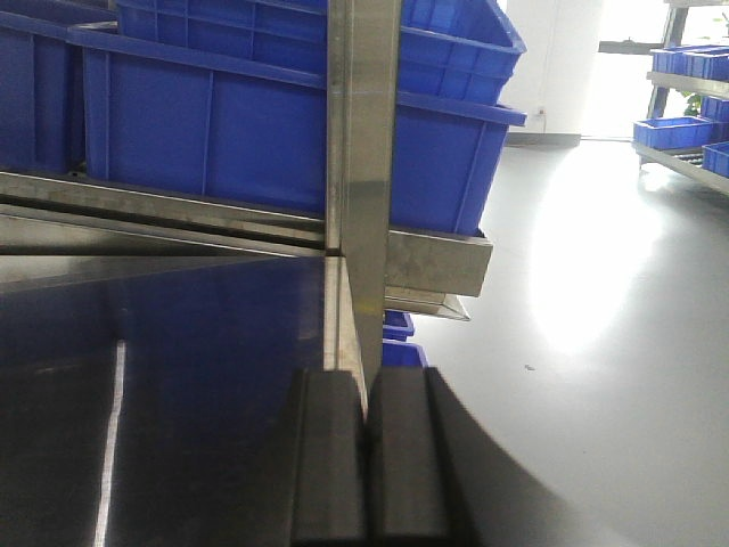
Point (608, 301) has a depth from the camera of 204 centimetres.
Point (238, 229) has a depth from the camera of 60 centimetres.
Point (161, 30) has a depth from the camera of 55 centimetres.
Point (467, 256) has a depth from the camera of 67 centimetres.
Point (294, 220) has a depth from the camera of 59 centimetres.
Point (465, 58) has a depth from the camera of 56 centimetres.
